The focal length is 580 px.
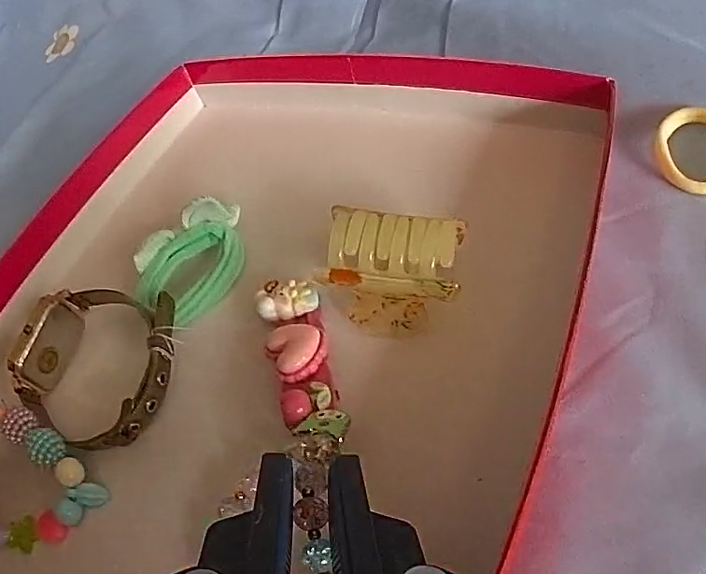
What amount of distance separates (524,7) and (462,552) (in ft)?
0.861

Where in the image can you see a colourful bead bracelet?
(49, 456)

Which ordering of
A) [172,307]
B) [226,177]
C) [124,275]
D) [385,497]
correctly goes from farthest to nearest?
[226,177]
[124,275]
[172,307]
[385,497]

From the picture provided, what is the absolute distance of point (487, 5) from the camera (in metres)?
0.278

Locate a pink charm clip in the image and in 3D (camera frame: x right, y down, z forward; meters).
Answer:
[301, 372], at (-0.015, 0.024, 0.162)

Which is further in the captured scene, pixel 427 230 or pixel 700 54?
pixel 700 54

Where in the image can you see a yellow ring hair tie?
[700, 147]

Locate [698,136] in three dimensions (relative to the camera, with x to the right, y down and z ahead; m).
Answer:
(0.137, -0.060, 0.192)

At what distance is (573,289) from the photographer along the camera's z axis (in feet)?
0.547

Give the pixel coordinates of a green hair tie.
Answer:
(192,261)

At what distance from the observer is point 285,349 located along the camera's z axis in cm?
16.7

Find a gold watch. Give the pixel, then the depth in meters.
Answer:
(49, 354), 0.188 meters

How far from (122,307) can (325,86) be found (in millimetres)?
132

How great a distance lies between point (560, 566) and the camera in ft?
0.387

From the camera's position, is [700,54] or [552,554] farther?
[700,54]

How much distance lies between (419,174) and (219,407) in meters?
0.114

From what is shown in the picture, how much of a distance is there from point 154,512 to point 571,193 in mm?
174

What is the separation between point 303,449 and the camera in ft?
0.501

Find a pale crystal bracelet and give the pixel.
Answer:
[311, 511]

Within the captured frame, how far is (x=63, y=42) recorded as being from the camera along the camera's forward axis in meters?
0.476

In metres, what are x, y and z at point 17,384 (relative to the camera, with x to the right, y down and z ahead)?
(-0.118, 0.033, 0.175)

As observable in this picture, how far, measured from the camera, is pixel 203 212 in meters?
0.206

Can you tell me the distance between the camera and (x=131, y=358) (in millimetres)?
193
